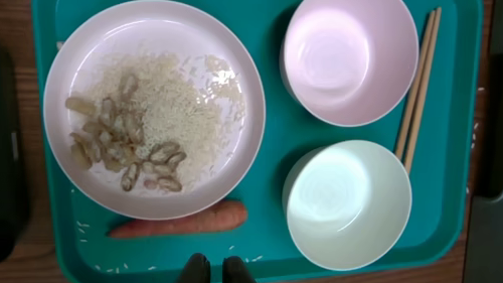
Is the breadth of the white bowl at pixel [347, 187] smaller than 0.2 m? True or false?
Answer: True.
